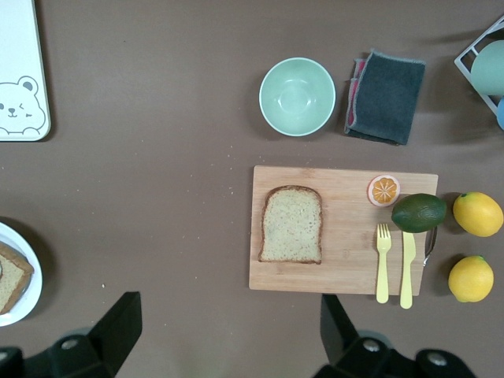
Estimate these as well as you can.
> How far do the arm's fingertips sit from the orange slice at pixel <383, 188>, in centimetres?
44.9 cm
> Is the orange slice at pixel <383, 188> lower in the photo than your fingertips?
no
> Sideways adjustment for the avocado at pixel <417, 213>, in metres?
0.281 m right
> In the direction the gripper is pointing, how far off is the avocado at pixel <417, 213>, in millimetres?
327 mm
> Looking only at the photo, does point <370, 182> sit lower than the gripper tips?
no
